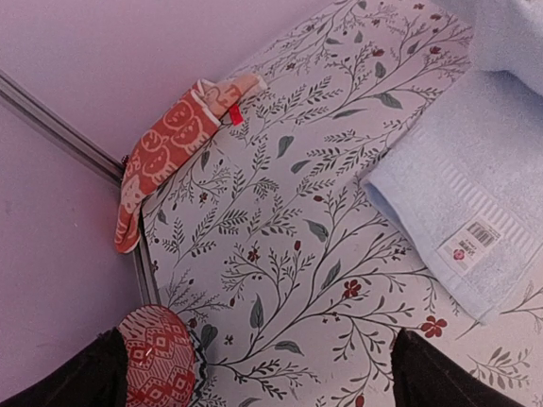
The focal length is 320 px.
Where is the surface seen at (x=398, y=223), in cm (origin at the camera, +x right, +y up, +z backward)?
(10.9, -1.8, -26.4)

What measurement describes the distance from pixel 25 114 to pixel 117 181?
213 millimetres

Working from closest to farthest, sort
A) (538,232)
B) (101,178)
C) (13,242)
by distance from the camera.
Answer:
(538,232), (13,242), (101,178)

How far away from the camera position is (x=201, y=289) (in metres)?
0.33

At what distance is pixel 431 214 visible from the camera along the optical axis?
24.6 cm

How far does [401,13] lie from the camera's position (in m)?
0.38

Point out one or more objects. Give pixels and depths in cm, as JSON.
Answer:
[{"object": "small patterned bowl", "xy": [156, 360], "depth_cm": 21.1}]

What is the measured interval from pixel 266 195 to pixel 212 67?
0.934 ft

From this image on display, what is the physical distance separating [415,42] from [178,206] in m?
0.37

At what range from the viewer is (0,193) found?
28.6 cm

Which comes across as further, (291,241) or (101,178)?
(101,178)

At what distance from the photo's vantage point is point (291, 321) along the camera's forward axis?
0.27 meters

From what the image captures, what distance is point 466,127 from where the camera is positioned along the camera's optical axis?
0.873 ft

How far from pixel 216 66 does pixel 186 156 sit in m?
0.19

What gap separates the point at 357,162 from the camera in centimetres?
31.0

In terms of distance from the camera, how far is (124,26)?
15.35 inches

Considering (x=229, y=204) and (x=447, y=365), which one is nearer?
(x=447, y=365)

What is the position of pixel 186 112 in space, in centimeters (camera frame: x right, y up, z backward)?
(-12.3, 13.1, -44.2)
